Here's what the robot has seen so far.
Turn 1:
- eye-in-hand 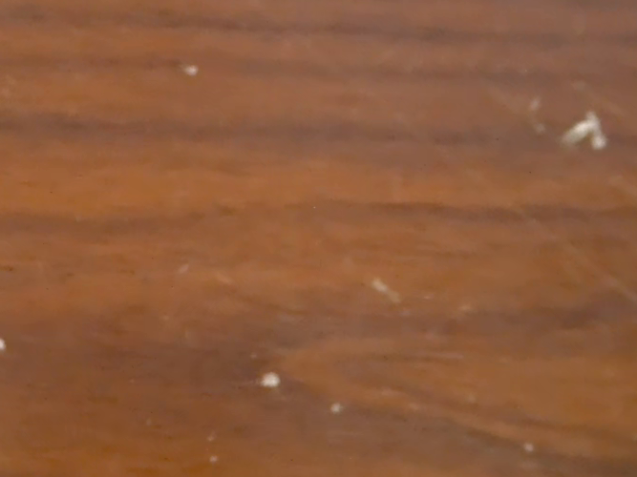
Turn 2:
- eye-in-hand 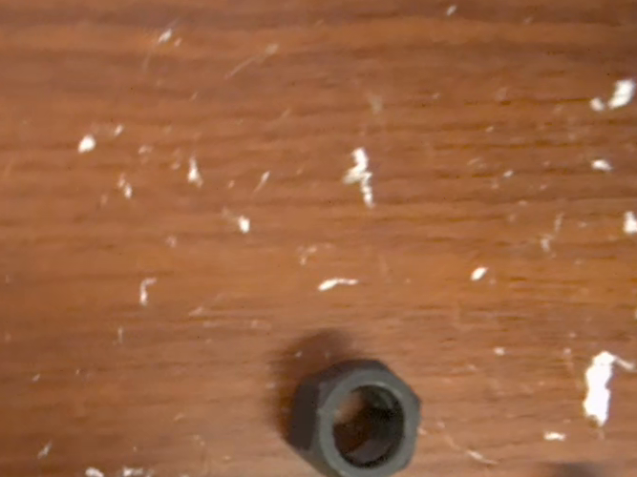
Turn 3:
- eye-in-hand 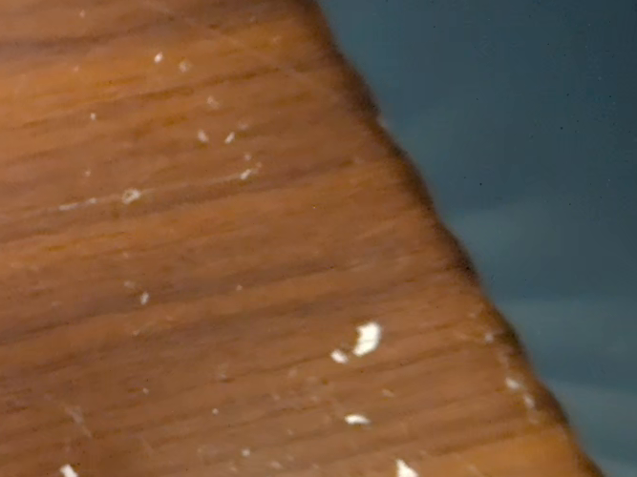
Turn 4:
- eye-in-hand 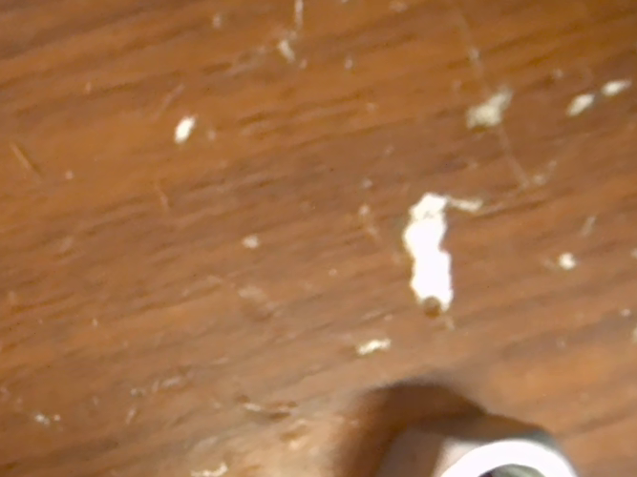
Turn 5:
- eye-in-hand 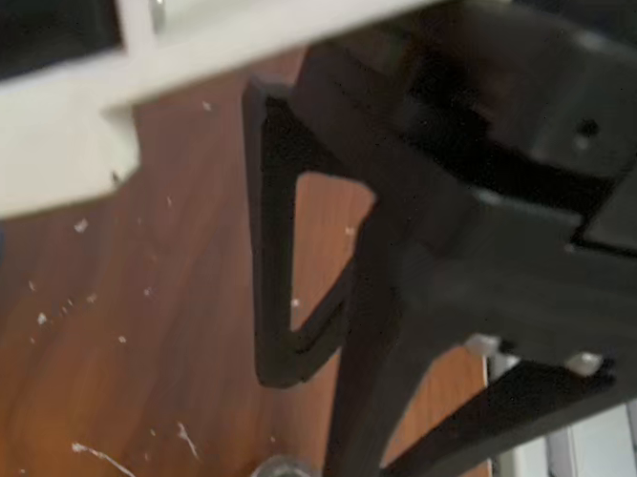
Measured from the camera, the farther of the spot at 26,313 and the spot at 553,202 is the spot at 26,313.
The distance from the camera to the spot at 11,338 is 0.218 m.
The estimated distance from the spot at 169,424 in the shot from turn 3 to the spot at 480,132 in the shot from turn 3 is 0.060 m.
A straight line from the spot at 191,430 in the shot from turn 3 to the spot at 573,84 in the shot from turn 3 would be 0.067 m long.
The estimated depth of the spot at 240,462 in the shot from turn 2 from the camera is 0.124 m.
